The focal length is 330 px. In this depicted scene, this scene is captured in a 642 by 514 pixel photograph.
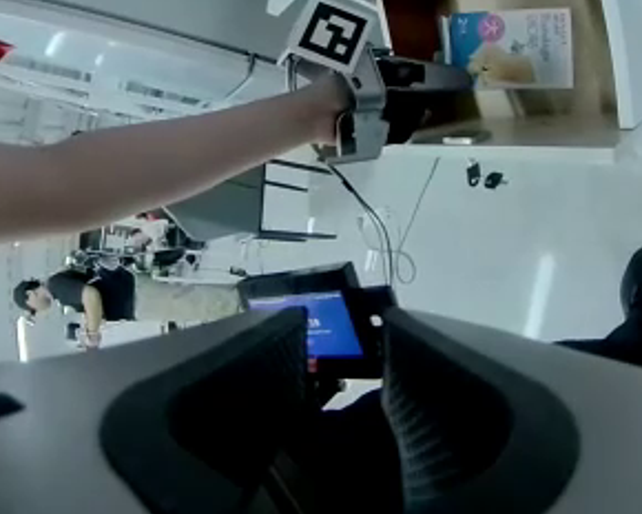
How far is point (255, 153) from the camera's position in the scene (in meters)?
0.29

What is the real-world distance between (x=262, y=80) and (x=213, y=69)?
120mm

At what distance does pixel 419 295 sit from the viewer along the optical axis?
49.23 inches

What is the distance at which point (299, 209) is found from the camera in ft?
6.89

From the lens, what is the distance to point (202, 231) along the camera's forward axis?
1.42 metres

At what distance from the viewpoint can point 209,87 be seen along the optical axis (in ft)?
2.85

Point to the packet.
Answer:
(516, 45)

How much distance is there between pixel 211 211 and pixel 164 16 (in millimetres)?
838

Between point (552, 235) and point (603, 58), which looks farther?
point (552, 235)

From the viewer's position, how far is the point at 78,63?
76.4 cm

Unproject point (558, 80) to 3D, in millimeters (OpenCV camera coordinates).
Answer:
(271, -183, 290)

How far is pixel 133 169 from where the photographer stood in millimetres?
259

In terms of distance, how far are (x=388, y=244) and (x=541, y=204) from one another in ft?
2.23

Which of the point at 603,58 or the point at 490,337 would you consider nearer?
the point at 490,337

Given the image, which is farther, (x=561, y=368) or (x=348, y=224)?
(x=348, y=224)

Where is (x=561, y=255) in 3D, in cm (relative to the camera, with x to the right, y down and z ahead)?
(59.4, 2.9, 74.4)

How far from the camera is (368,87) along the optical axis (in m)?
0.26

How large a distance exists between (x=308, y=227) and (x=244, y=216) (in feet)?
2.11
